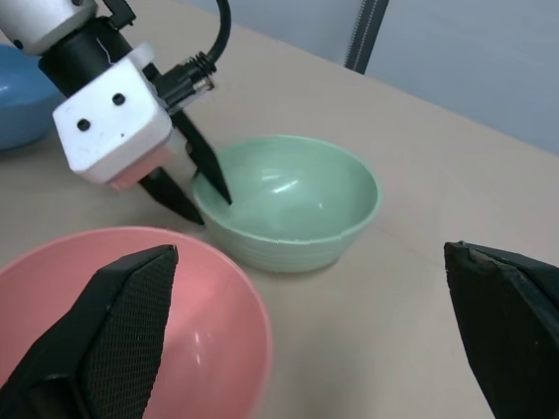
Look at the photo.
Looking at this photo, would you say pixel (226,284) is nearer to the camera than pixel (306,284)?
yes
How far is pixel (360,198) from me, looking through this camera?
approximately 30.6 centimeters
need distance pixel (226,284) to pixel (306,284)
approximately 7.6 centimeters
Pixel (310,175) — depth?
approximately 33.9 centimeters
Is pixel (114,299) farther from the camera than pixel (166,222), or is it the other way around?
pixel (166,222)
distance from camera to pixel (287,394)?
approximately 21.0 centimeters
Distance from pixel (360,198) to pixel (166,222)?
approximately 14.9 centimeters
